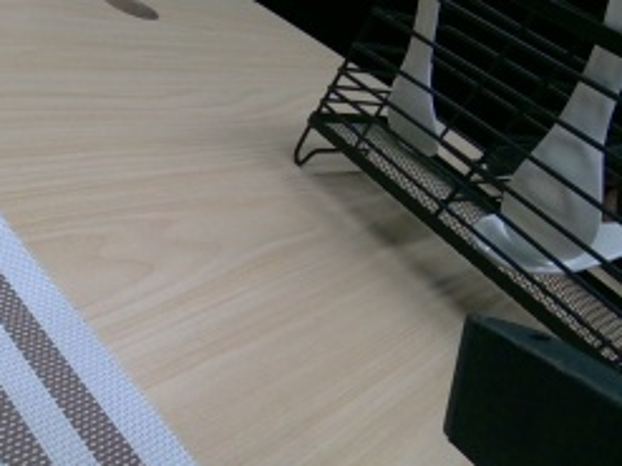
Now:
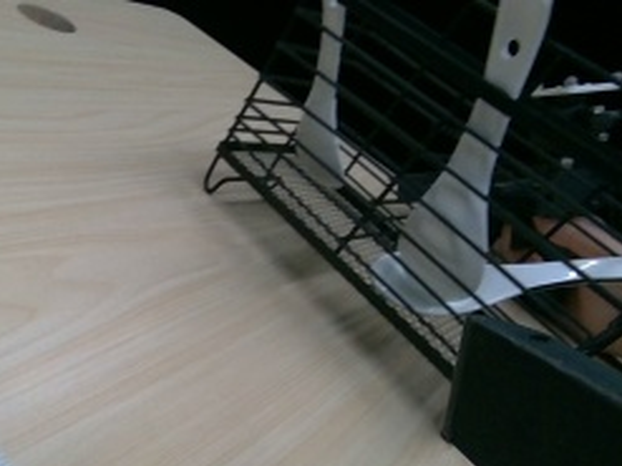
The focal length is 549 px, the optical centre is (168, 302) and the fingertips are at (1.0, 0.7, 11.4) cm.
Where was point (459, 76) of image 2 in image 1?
[574, 23]
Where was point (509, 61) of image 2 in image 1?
out of view
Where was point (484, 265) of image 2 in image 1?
[601, 220]
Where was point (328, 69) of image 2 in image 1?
[425, 28]
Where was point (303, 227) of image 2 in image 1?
[400, 192]
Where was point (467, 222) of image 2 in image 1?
[582, 175]
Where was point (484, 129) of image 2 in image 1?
[602, 77]
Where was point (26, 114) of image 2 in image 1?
[123, 94]
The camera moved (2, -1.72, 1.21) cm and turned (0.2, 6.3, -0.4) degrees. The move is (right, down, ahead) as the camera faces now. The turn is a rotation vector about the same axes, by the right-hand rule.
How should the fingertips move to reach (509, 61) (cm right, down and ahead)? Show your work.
In image 1: out of view, so can't triangulate
Depth by eye ~ 20.8 cm
Right of the camera ~ 13.1 cm
Down from the camera ~ -9.3 cm
From the fingertips = (right, down, depth) - fingertips = (13.1, -9.3, 20.8) - (1.0, 0.7, 11.4) = (12.1, -10.0, 9.4) cm
If I closed now, would that point be between the fingertips? no
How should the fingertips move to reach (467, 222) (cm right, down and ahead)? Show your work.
In image 1: (582, 175)
Lens distortion: small
With the camera's turn undone = (582, 175) rotated by (-0.2, -6.3, 0.4) degrees = (495, 188)
Shift in y = 188 - 222 = -34 px
Pixels from centre = 188 - 302 = -114 px
Depth = (focal length * move down - pixels from centre * move ahead) / shift = (549 * (-1.72) - (-114) * 1.21) / (-34) = (-944.28 - (-137.94)) / (-34) = -806.34 / (-34) = 23.7 cm
Right of the camera = (x - centre x) * depth / focal length = (467 - 168) * 23.7 / 549 = 12.9 cm
Down from the camera = (y - centre y) * depth / focal length = (222 - 302) * 23.7 / 549 = -3.5 cm
From the fingertips = (right, down, depth) - fingertips = (12.9, -3.5, 23.7) - (1.0, 0.7, 11.4) = (11.9, -4.2, 12.3) cm
If I closed now, would that point be between the fingertips? no
